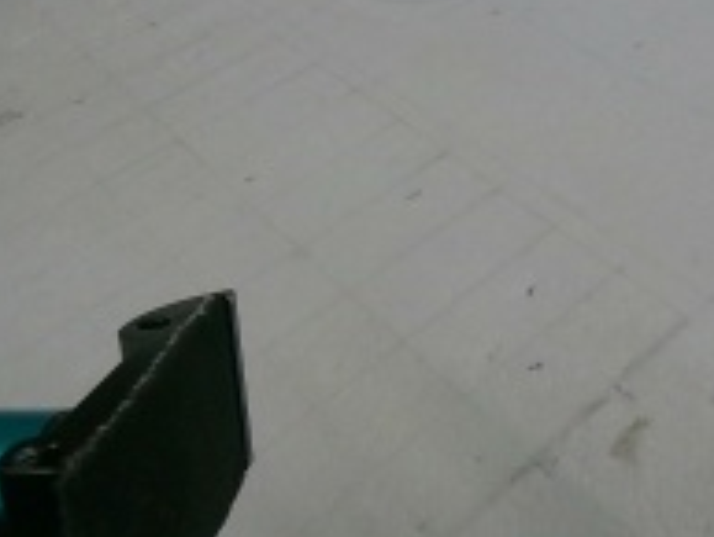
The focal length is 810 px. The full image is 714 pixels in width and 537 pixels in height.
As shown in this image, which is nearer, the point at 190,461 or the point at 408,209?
the point at 190,461

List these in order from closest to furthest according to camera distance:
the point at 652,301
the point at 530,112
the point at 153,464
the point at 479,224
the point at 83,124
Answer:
the point at 153,464 → the point at 652,301 → the point at 479,224 → the point at 530,112 → the point at 83,124

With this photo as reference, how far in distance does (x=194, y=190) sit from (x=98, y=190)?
26mm

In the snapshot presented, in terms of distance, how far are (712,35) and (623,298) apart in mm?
107

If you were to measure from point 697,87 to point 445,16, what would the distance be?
82 millimetres

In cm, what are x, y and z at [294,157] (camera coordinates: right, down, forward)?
(-1.6, -2.9, 21.9)

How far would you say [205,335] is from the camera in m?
0.094

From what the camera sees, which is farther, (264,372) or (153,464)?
(264,372)

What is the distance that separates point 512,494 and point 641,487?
0.024m

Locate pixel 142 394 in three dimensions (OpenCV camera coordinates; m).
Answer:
(-0.020, 0.012, 0.079)

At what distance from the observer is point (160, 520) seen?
0.080m

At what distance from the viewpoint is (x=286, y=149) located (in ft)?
0.728

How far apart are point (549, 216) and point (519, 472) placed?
0.068m

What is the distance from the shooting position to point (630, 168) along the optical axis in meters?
0.197

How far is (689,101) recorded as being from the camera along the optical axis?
0.691 feet

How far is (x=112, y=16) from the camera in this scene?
0.282 metres

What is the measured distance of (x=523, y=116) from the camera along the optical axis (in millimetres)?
216

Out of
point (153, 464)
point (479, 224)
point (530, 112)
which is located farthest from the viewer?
point (530, 112)

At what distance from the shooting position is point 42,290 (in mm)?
200

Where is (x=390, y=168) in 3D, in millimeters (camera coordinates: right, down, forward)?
(9, -26, 210)

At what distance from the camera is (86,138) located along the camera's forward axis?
0.238 meters

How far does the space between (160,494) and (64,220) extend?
0.150 meters
